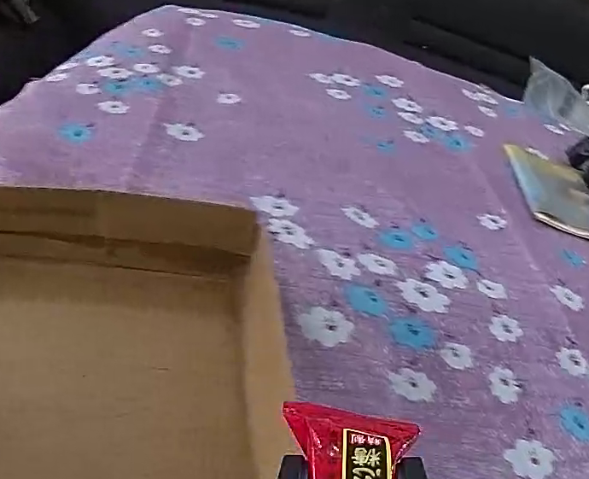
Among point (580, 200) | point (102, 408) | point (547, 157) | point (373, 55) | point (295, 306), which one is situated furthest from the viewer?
point (373, 55)

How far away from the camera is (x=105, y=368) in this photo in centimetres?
19.3

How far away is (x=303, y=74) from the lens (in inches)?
18.34

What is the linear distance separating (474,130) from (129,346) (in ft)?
1.23

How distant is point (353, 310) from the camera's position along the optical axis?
9.86 inches

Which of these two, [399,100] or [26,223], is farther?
[399,100]

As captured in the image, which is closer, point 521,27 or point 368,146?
point 368,146

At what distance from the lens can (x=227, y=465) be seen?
176mm

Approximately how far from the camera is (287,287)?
25.1cm

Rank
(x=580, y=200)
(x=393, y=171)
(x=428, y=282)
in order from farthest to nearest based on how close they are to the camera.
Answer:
(x=580, y=200) > (x=393, y=171) > (x=428, y=282)

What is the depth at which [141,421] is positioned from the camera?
7.09 inches

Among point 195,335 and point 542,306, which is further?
point 542,306

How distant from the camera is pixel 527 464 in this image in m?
0.20

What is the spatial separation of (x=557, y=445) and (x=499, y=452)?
36 millimetres

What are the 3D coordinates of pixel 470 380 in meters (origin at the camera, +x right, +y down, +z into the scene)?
(0.084, 0.066, 0.234)

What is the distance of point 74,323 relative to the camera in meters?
0.20

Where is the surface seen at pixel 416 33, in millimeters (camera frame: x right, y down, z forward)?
(297, -542, 1260)

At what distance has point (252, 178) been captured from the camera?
1.056 feet

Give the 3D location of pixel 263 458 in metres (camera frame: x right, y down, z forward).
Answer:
(-0.012, 0.078, 0.176)

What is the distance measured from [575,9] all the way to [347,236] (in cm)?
137.8

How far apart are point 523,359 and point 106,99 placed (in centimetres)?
32.0

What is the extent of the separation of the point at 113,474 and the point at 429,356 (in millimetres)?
154

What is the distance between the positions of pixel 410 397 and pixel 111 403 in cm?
12.8
